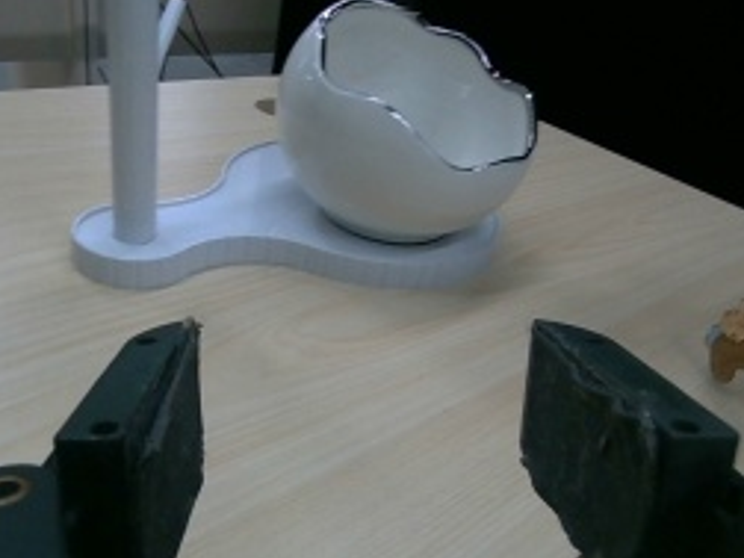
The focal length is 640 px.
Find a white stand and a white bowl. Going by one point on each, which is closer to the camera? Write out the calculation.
White stand: at (255, 222), depth ~ 33.4 cm
White bowl: at (385, 152), depth ~ 28.4 cm
Comparison: 28.4 < 33.4
Closer to the camera: white bowl
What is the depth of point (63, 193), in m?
0.357
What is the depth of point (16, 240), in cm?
31.0
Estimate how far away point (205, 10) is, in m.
1.768
